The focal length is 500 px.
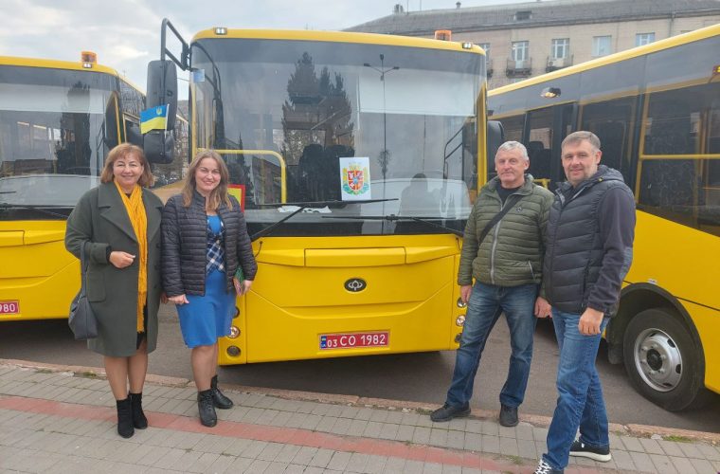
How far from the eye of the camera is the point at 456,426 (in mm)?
3535

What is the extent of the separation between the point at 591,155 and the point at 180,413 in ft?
10.6

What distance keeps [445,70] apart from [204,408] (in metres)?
3.09

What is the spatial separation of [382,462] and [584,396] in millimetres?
1246

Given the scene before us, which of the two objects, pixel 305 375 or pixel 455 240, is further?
pixel 305 375

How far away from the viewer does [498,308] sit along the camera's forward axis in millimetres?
3443

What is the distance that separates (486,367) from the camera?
4934 mm

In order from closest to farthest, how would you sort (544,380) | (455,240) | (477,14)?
(455,240) → (544,380) → (477,14)

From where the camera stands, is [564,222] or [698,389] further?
[698,389]

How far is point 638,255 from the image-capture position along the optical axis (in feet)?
14.1

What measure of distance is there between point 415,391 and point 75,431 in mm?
2590

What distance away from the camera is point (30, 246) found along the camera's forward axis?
481 cm

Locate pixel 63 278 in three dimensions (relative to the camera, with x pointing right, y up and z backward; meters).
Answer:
(-2.91, -0.41, -4.95)

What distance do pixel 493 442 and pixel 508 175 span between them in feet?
5.73

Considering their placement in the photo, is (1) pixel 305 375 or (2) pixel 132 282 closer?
(2) pixel 132 282

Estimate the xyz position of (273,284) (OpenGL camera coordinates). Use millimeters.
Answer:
(-639, -353, -3711)

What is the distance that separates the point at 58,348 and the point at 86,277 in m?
2.89

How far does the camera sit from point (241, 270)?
3.51 m

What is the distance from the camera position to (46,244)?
487 cm

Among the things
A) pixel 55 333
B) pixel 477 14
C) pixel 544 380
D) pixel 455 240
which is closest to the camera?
pixel 455 240

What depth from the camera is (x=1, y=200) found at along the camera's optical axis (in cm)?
490

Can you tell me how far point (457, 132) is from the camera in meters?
3.99

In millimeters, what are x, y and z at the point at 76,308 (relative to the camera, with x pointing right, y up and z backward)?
(-1730, -436, -3070)
